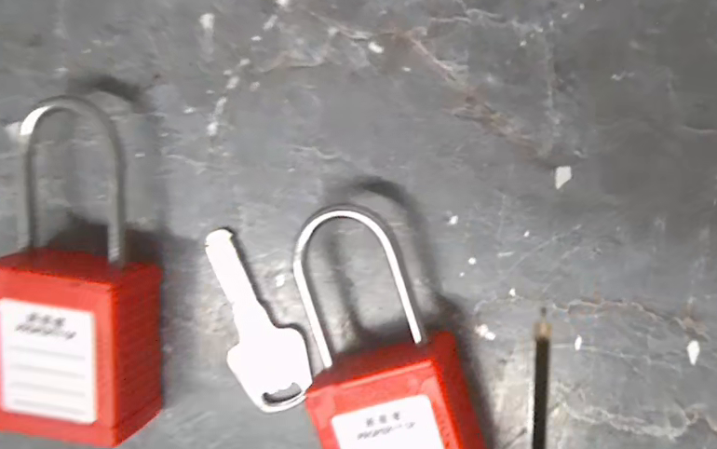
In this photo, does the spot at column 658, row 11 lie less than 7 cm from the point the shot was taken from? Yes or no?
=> No.
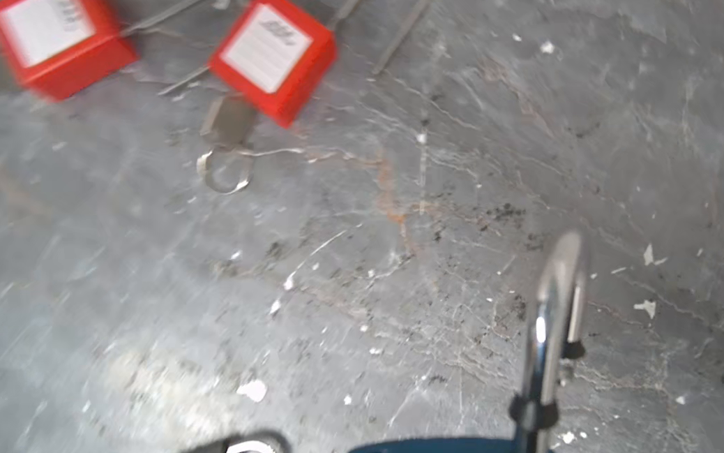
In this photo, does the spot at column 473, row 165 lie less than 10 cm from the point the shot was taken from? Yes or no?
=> No.
